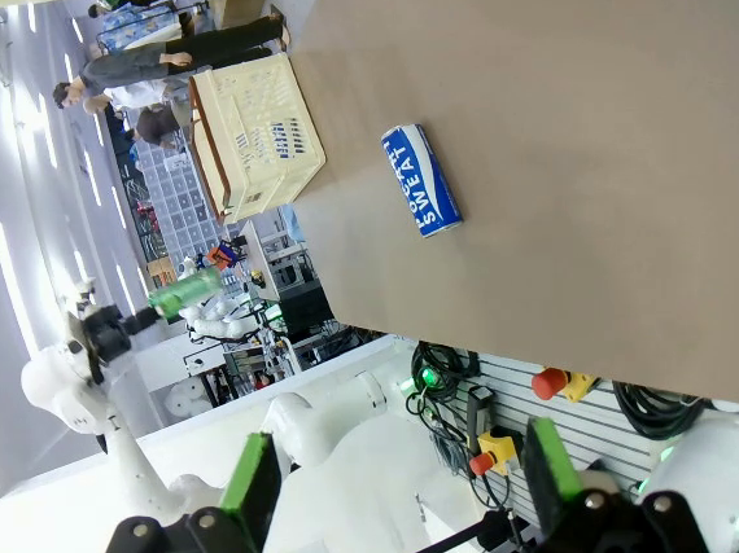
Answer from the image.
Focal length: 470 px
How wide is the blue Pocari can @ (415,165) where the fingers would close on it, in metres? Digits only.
0.052
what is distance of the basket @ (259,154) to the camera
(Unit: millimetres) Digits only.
798
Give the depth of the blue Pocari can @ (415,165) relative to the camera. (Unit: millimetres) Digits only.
510
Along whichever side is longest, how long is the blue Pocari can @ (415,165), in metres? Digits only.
0.127
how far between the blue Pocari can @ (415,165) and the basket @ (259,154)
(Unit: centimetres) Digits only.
39.2
